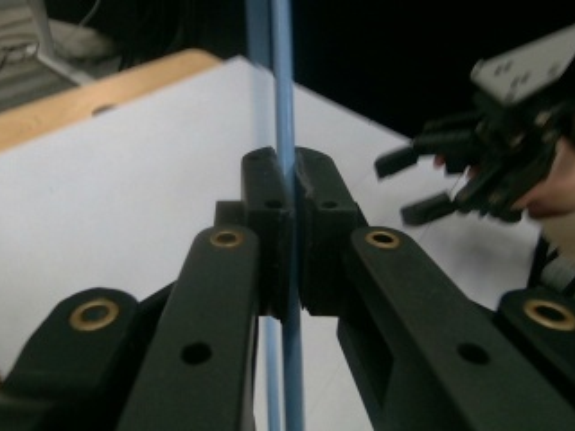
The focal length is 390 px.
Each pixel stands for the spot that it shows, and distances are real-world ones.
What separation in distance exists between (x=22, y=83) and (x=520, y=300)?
2026 millimetres

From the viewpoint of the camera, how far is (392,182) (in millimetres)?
491

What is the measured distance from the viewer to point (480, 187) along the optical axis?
1.053 ft

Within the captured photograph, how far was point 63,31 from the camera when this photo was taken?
76.17 inches

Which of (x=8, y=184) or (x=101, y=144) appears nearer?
(x=8, y=184)

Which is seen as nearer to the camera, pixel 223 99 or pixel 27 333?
pixel 27 333

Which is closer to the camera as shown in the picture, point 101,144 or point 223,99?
point 101,144

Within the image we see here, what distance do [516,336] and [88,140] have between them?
0.455 metres

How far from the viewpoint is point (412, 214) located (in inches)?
12.81

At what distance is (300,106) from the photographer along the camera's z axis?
580mm

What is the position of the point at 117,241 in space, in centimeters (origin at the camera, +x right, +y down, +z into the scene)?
(-15.1, 2.3, 33.4)

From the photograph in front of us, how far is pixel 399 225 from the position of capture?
17.13 inches

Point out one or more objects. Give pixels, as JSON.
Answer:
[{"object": "wire", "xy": [283, 135]}]

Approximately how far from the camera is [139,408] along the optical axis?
4.4 centimetres

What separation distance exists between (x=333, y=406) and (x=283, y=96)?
238 mm

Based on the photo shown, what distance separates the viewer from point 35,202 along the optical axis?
1.126 feet

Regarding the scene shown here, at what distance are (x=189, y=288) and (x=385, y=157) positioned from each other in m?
0.340

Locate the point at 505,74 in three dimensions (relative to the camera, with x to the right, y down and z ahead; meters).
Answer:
(0.165, -0.108, 0.309)
